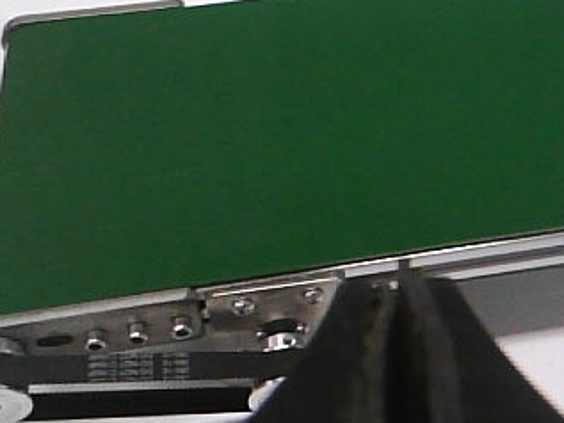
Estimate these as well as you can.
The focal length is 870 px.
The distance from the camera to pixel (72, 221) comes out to 13.1 inches.
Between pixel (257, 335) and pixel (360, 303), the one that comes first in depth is pixel (360, 303).
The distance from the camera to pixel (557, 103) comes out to 13.6 inches.
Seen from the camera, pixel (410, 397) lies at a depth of 4.3 inches.
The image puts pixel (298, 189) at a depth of 13.1 inches.
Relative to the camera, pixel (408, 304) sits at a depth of 4.4 inches.
